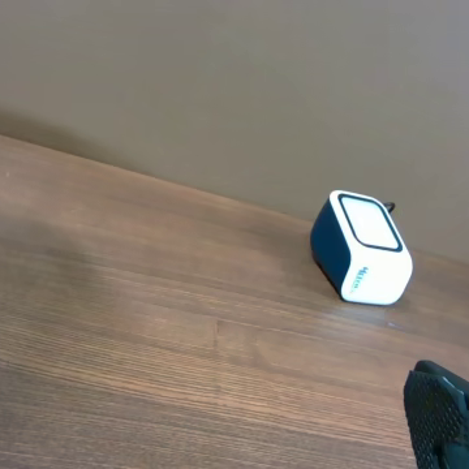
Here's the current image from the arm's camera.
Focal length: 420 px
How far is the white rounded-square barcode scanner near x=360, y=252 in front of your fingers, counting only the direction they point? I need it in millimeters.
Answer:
343 millimeters.
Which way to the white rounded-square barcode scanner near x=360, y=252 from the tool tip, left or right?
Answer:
Right.
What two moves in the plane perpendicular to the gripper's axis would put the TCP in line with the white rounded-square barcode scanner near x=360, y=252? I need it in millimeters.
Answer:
Right by 179 millimeters, down by 151 millimeters.
